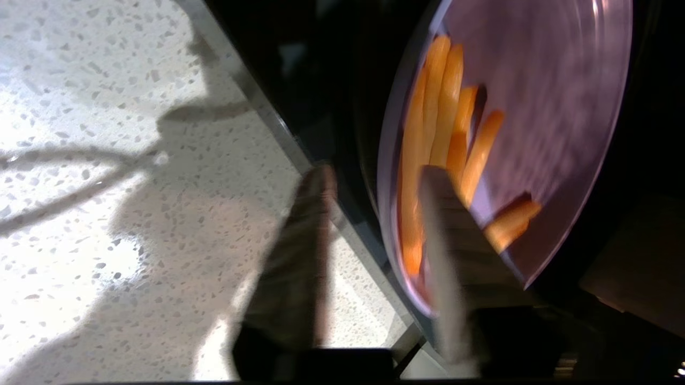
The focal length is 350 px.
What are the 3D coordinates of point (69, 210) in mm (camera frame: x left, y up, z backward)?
(126, -6, -157)

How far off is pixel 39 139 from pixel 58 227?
1.59 inches

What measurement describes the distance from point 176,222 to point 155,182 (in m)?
0.024

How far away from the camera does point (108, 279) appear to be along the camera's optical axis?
17.5 centimetres

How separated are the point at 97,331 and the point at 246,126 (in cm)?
13.4

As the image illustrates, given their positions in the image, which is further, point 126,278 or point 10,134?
point 126,278

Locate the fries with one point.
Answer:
(439, 133)

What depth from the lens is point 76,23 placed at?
0.137 metres

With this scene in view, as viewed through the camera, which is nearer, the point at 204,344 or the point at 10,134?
the point at 10,134

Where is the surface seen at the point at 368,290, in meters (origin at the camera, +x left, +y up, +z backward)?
(-0.020, -0.077, -0.288)

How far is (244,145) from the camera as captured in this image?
0.191 meters

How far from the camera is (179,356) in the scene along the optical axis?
0.695 feet

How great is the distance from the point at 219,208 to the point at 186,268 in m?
0.039

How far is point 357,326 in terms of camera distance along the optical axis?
297 mm

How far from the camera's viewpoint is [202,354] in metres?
0.221

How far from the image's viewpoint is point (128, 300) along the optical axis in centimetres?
18.5

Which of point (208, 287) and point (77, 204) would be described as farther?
point (208, 287)

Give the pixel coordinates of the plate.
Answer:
[557,107]

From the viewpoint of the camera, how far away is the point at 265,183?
20.6cm
